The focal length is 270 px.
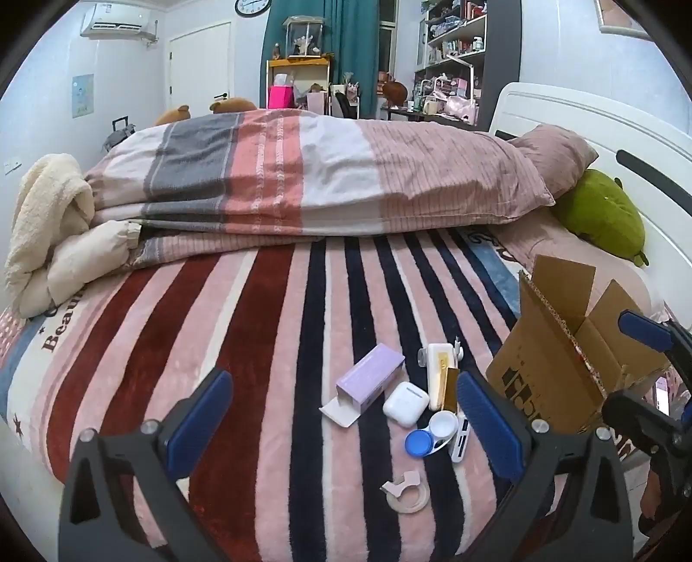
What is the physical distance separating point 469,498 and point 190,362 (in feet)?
1.218

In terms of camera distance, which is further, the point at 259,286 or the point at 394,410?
the point at 259,286

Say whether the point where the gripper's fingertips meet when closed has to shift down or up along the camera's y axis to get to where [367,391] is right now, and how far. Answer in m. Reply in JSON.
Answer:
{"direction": "down", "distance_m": 0.071}

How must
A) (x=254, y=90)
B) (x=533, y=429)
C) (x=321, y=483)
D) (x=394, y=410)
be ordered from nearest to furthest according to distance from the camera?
(x=533, y=429) → (x=321, y=483) → (x=394, y=410) → (x=254, y=90)

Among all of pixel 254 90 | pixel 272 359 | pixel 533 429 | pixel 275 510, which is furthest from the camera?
pixel 254 90

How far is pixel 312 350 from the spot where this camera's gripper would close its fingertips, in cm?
21.5

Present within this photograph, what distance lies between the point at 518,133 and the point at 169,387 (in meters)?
1.555

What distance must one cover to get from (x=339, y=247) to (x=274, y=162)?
0.756 ft

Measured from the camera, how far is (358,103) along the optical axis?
6.949 feet

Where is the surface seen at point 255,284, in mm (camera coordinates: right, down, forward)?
(-152, -13, 434)

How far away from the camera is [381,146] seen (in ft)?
1.761

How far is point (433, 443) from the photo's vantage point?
23.1 cm

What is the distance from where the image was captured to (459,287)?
46.1 centimetres

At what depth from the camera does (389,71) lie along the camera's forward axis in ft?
6.830

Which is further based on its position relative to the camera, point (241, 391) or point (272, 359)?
point (272, 359)

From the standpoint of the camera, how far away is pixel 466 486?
0.201 m

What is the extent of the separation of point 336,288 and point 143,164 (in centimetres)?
52.5

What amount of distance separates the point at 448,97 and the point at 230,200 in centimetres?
162.3

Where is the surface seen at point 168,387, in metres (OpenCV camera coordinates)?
(-0.220, 0.119, 0.263)

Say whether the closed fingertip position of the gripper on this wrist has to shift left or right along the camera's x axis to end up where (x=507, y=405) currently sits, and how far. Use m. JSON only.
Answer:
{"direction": "right", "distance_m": 0.058}

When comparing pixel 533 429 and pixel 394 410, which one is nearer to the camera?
pixel 533 429

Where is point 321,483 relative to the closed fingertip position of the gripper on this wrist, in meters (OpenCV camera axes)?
(-0.023, 0.150, 0.077)

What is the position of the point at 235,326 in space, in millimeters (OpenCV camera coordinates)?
(-157, 49, 356)

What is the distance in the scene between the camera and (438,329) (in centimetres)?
37.9

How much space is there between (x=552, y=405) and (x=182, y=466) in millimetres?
277

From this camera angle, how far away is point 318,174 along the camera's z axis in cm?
50.6

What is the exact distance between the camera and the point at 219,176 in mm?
459
